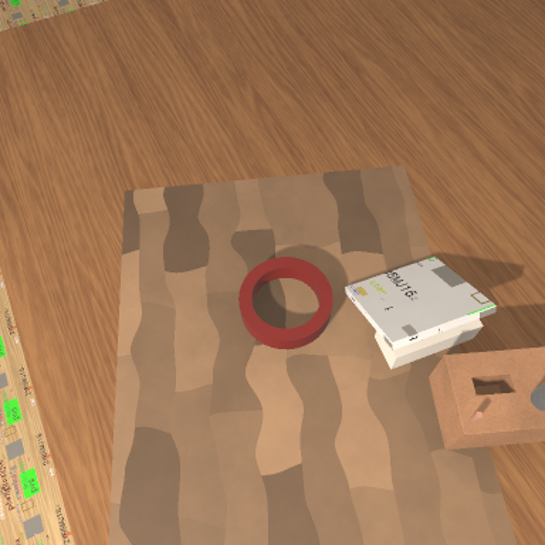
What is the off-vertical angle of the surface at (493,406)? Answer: 90 deg
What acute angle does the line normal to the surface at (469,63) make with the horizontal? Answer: 90 deg
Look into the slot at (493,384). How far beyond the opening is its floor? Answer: 3.1 cm
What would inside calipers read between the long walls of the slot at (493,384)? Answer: 1.8 cm
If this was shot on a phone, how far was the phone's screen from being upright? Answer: 60 deg
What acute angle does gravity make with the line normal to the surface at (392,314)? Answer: 30 deg
